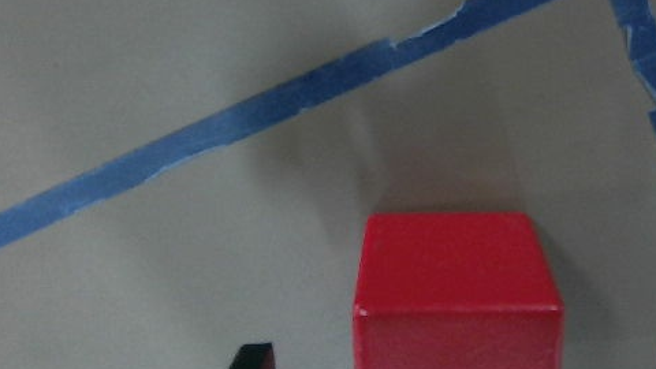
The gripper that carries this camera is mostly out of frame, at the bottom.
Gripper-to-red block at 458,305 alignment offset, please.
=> Left 0.2cm, up 1.8cm.
